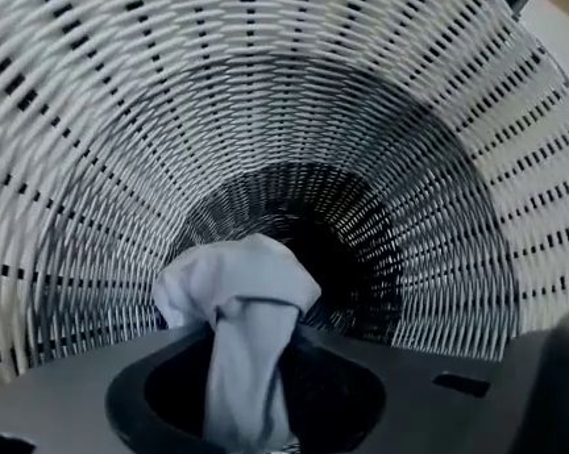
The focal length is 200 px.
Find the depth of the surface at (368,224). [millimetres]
Around 345 mm.
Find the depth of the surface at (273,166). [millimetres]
Roughly 260 mm.
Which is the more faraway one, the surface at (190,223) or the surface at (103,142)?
That would be the surface at (190,223).
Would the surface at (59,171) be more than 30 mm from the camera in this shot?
Yes
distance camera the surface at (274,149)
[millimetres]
238 mm, roughly.
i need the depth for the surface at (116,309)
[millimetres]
Maybe 119 mm.
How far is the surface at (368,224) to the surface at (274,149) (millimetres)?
The distance is about 210 mm.
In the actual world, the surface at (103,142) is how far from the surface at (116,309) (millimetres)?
Close to 131 mm.
